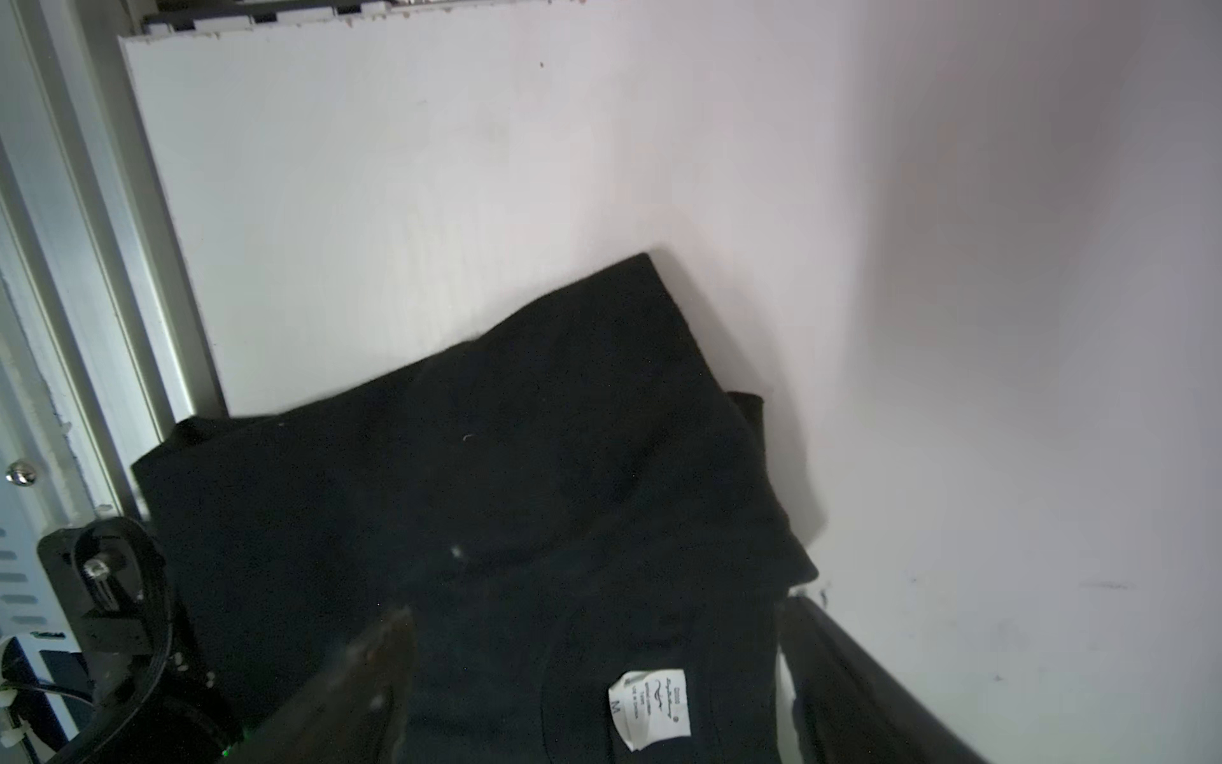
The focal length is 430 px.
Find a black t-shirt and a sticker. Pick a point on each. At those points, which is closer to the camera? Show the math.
Black t-shirt: pixel (528, 489), depth ≈ 14.7 cm
Sticker: pixel (646, 696), depth ≈ 17.1 cm
Depths: 14.7 < 17.1
Answer: black t-shirt
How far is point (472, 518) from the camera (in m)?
0.152
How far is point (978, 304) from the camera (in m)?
0.136
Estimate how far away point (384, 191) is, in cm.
13.9
